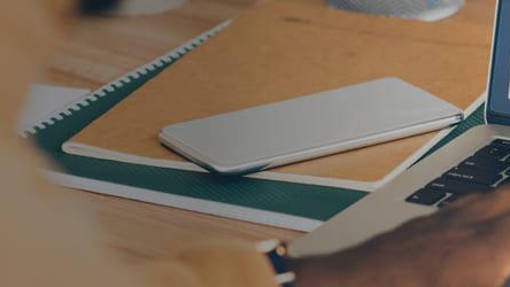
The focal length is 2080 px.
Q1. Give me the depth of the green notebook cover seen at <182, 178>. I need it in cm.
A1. 109.0

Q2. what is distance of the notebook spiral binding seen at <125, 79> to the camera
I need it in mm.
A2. 1235

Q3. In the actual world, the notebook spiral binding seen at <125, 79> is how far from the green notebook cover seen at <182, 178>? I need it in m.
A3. 0.166

